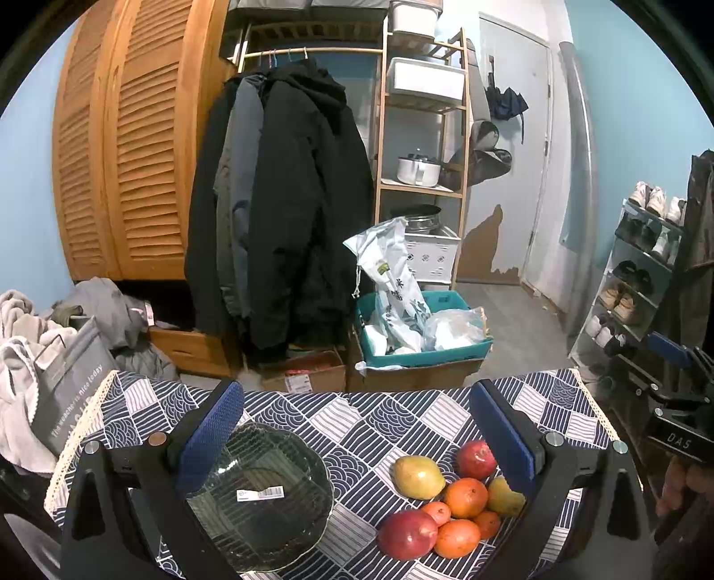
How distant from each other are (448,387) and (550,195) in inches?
64.08

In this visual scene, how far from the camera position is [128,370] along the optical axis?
0.653 meters

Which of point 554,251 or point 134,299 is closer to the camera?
point 134,299

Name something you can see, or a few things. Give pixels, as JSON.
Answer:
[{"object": "bare glass plate", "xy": [263, 490]}]

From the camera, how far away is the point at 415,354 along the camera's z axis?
637 millimetres

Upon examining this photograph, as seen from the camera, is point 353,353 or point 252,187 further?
point 353,353

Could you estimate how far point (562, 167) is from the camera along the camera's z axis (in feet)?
4.177

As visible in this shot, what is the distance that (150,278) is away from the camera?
71.3 centimetres

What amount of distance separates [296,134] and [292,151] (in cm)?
4.7

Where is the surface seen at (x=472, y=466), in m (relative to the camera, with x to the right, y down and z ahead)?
(0.179, 0.251, 0.333)

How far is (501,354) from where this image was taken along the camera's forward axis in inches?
47.21

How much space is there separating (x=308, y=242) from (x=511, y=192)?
5.166 feet

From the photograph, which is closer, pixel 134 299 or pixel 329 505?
pixel 329 505

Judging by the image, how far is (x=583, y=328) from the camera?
1013mm

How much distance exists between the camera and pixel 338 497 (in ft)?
1.023

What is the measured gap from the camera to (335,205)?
643 mm

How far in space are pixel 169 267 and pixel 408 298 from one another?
722mm

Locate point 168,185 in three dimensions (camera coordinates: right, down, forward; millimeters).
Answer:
(-514, -318, 579)
